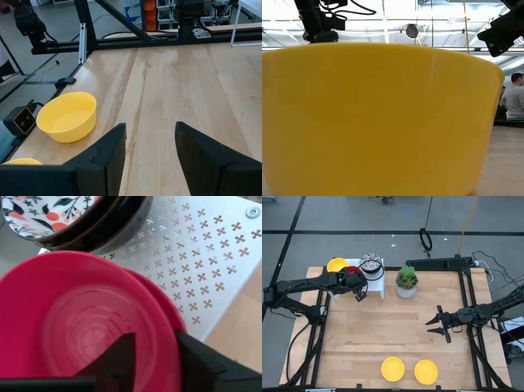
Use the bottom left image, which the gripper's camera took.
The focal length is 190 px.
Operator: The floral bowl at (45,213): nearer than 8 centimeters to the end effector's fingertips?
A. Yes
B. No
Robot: B
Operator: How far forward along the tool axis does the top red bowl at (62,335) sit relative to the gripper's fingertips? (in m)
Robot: 0.011 meters.
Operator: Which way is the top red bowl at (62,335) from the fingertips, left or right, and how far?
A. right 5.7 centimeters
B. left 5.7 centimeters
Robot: B
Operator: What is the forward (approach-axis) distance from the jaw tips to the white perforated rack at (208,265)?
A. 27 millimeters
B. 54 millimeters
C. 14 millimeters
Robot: B
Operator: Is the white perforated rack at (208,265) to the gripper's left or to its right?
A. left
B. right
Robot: B
